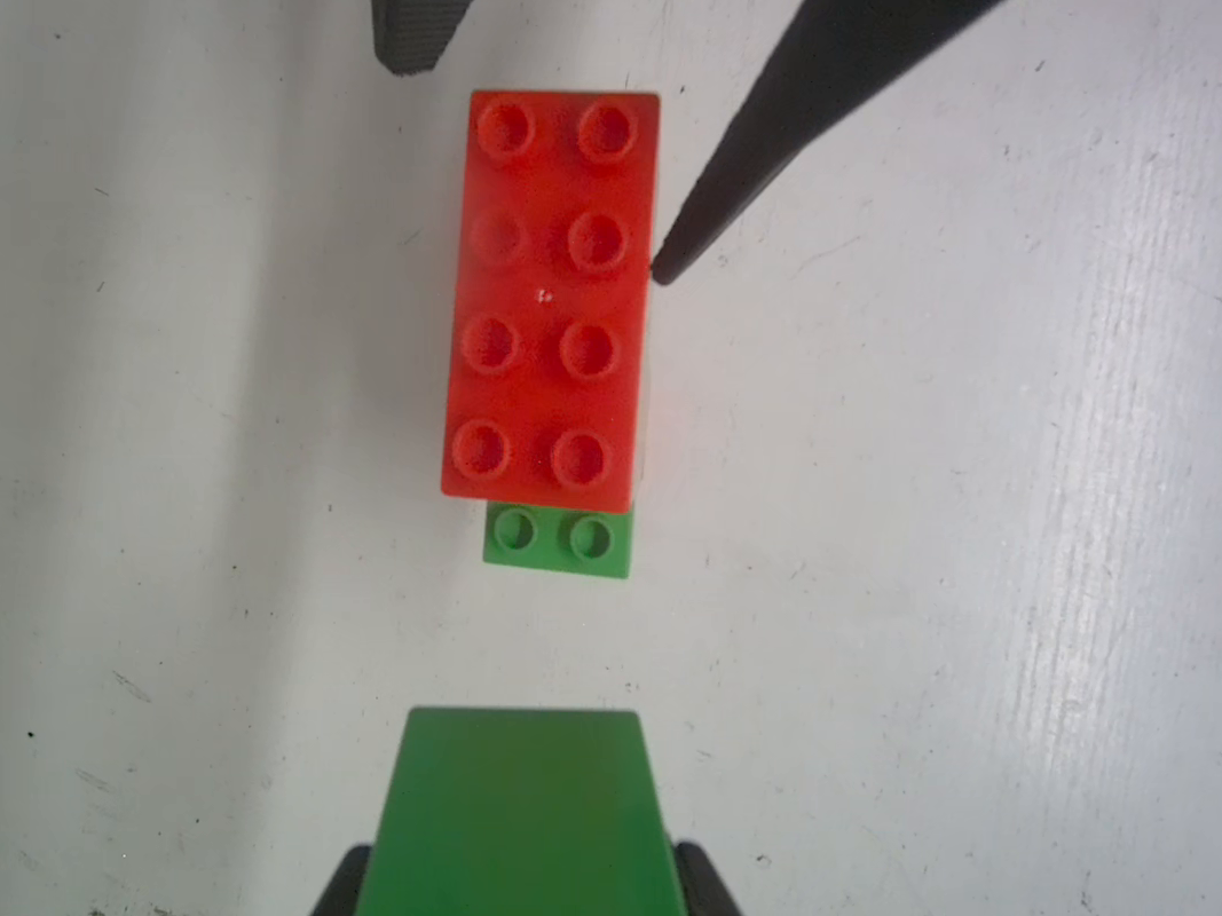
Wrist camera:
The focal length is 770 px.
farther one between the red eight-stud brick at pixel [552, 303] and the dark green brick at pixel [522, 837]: red eight-stud brick
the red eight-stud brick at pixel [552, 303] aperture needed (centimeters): 3.0
